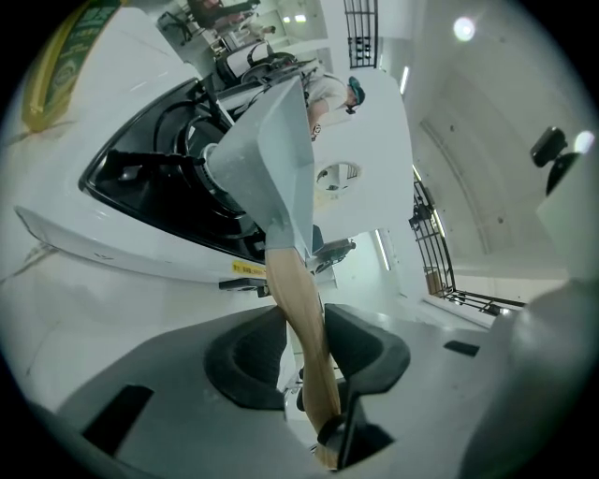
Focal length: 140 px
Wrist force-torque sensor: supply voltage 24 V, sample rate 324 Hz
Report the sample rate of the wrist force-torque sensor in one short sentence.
The sample rate is 324 Hz.
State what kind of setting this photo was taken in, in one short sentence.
It was taken indoors in a brightly lit room with white surfaces.
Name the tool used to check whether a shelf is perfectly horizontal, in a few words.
A spirit level
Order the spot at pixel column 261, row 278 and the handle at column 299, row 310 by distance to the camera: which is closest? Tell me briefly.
The handle at column 299, row 310 is closer.
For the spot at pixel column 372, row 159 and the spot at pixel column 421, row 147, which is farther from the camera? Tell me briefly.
The spot at pixel column 421, row 147 is further away.
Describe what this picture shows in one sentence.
A fisheye wrist-camera view shows a gripper holding a wooden handle attached to a pale grey, flared piece, with a white and black surface and a person in a cap behind it.
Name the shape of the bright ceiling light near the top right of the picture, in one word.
Round
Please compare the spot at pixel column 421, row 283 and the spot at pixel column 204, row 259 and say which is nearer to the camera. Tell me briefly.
Pretty sure it's the spot at pixel column 204, row 259.
